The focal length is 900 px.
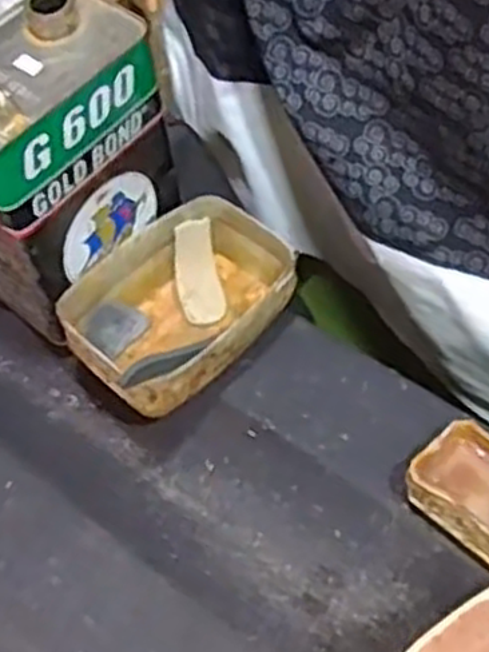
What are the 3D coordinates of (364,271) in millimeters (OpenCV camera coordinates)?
(144, -66, 1098)

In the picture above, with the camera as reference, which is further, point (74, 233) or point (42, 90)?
point (74, 233)

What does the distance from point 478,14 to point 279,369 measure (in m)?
0.311

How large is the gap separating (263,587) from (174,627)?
0.078m

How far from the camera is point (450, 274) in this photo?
870 millimetres

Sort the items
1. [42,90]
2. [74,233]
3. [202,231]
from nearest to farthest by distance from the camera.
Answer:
[42,90] → [74,233] → [202,231]

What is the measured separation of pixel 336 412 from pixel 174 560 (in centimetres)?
16.8

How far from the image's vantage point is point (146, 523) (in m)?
0.691

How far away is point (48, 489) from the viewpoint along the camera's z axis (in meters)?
0.703

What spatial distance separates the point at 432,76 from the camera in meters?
0.741

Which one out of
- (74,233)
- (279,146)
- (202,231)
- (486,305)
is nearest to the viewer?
(74,233)

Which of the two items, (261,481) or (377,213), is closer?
(261,481)

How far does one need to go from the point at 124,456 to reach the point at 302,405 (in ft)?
0.504

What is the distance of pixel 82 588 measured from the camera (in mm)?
651

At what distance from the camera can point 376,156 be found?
84.2 cm

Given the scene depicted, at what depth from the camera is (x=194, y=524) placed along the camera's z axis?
0.708 meters

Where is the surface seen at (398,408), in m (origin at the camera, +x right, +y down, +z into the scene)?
(0.119, 0.063, 0.714)

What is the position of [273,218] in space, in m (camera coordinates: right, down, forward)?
(0.034, -0.127, 1.061)

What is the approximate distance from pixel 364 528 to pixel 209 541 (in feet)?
0.386

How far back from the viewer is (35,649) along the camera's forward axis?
62.9 centimetres

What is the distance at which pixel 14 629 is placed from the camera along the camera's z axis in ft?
2.099

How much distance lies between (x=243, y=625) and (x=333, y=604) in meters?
0.069

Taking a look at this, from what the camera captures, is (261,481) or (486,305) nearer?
(261,481)
